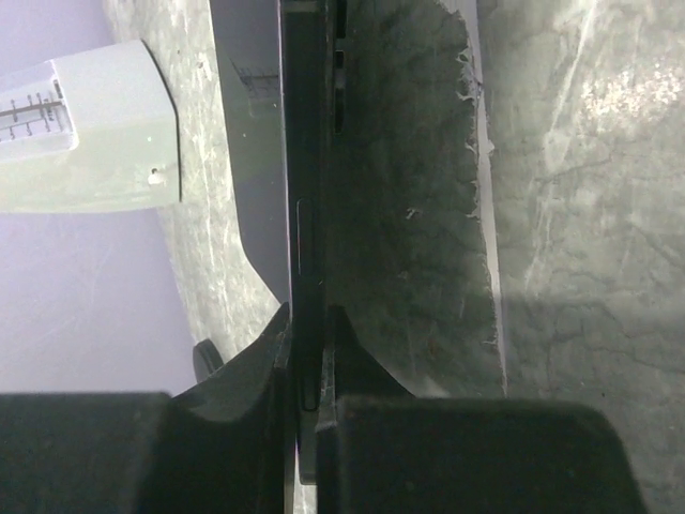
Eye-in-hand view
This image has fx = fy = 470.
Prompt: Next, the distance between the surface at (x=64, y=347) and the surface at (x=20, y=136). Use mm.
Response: Estimated: 331 millimetres.

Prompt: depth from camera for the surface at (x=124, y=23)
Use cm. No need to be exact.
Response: About 39 centimetres.

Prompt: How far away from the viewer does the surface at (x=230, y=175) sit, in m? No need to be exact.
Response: Around 0.25 metres.

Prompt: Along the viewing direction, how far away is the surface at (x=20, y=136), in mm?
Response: 300 millimetres or so.

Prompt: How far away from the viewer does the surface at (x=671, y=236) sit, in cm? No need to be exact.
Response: About 7 centimetres from the camera.

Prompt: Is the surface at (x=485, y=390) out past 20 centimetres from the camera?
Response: No.

